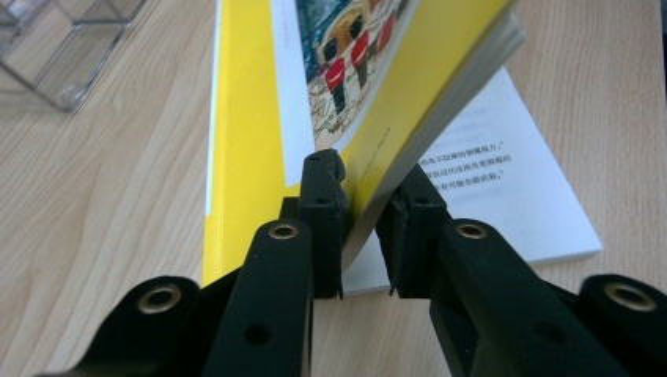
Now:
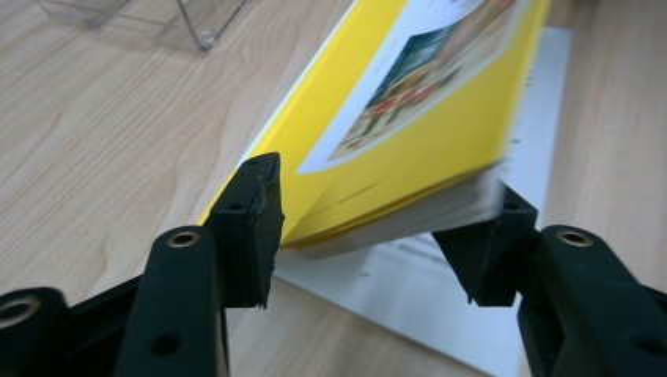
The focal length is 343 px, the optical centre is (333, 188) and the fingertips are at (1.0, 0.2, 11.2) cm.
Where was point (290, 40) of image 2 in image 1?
[166, 78]
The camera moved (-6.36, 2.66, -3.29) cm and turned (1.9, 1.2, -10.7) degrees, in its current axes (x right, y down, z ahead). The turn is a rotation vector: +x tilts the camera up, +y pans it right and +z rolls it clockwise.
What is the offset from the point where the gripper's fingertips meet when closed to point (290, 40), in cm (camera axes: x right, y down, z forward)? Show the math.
Match in image 1: (166, 78)
Lens distortion: small
Corrected for the turn = (166, 78) rotated by (-1.9, -1.2, 10.7) degrees = (181, 60)
Shift in x = 181 - 290 = -109 px
Pixels from centre = 181 - 333 = -152 px
Depth = (focal length × move right - pixels from centre × move ahead) / shift = (343 × (-6.36) - (-152) × (-3.29)) / (-109) = (-2181.48 - 500.08) / (-109) = -2681.56 / (-109) = 24.6 cm
Right of the camera ≈ -3.1 cm
Down from the camera ≈ -10.8 cm
Offset = (right, down, depth) - fingertips = (-3.1, -10.8, 24.6) - (1.0, 0.2, 11.2) = (-4.1, -11.0, 13.4) cm
Would closing now pinch that exact spot? no
